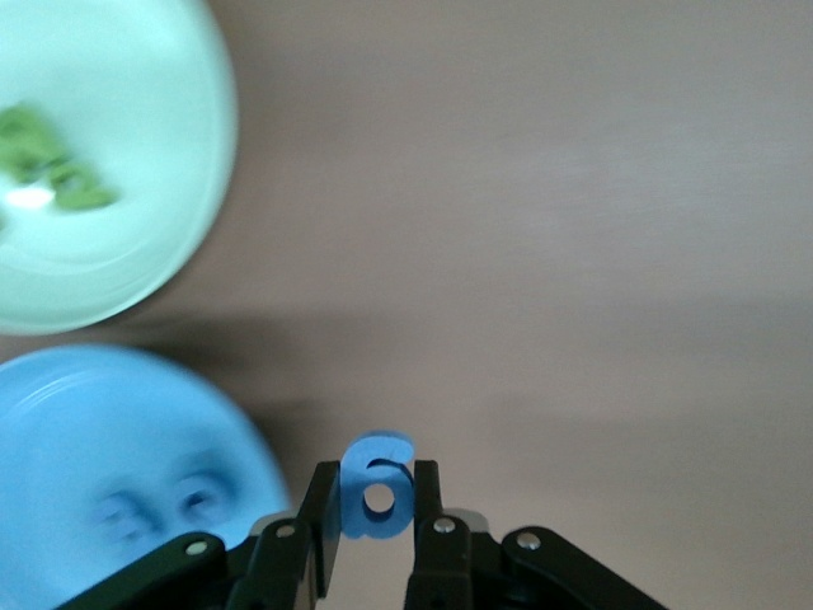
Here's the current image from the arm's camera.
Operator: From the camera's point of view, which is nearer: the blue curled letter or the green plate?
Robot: blue curled letter
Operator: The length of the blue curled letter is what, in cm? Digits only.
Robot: 3.1
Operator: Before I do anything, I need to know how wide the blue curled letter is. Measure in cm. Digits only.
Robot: 2.1
